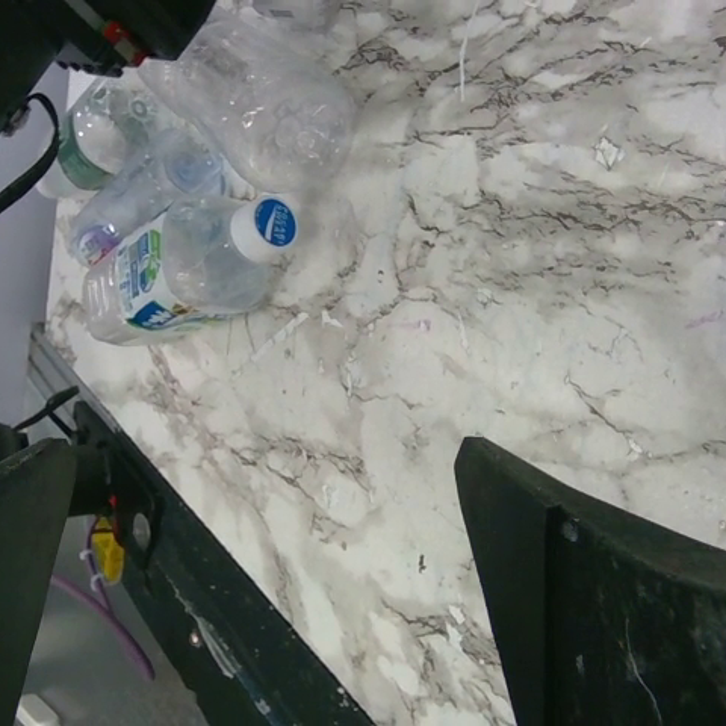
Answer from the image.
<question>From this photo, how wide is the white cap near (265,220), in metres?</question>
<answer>0.034</answer>
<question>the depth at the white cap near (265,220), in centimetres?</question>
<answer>32.4</answer>
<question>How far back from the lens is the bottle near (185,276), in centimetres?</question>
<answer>35.0</answer>
